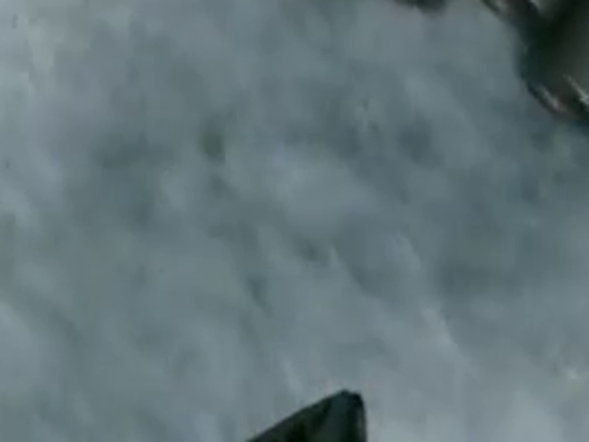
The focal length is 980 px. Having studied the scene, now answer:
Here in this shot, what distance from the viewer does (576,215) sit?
17.0 cm

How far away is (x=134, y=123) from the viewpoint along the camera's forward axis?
18.4cm

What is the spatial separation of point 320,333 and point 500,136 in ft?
0.16

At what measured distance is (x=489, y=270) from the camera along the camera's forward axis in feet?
0.56

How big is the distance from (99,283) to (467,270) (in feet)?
0.21

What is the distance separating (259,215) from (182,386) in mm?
32

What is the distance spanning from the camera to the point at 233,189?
17.9 centimetres

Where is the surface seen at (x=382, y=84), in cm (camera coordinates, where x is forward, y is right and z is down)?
(18.0, 1.6, -2.5)

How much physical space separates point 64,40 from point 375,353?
0.08 meters

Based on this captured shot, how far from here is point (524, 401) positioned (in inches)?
6.48

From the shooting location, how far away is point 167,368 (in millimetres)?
175

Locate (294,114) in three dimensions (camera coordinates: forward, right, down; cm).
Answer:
(18.1, 0.0, -1.9)

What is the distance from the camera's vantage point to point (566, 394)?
0.16m

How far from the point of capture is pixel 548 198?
0.17m

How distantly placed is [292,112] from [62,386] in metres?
0.06

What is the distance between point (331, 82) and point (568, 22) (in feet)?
0.14

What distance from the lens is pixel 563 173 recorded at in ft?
0.56

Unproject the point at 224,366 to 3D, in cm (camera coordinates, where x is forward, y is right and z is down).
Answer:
(17.3, -1.2, 2.5)
